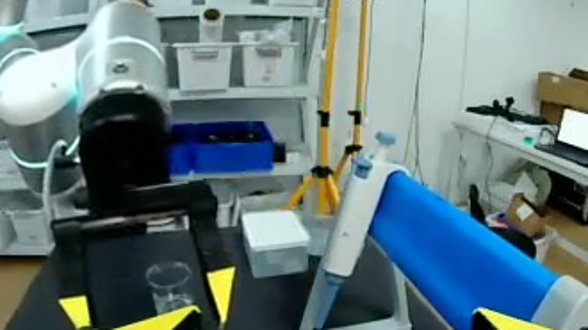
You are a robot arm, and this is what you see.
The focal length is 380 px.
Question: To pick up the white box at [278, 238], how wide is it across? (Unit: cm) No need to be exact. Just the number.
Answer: 11

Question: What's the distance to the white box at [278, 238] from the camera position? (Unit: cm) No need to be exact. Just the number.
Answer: 64

